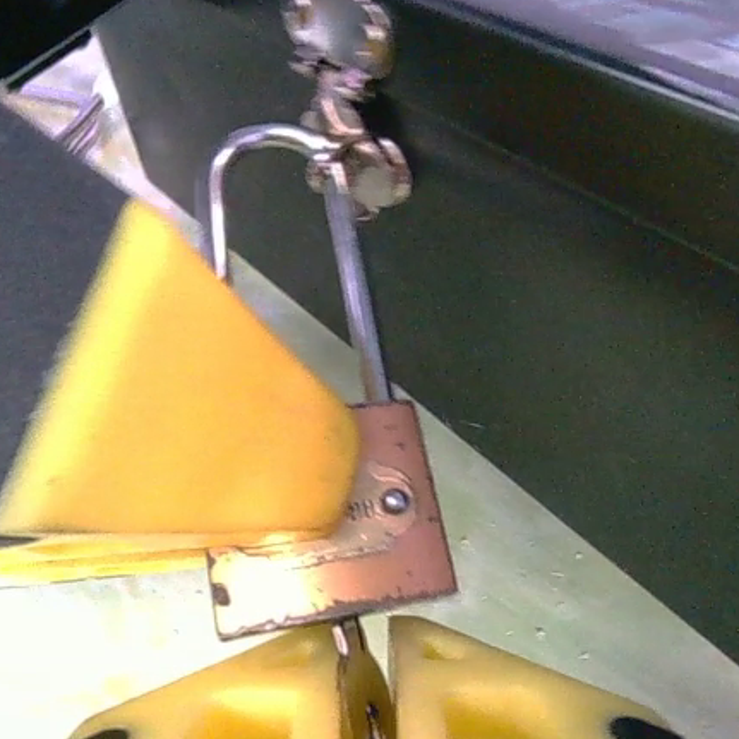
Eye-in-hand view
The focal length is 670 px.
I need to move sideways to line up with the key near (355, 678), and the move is 0.2 cm left.
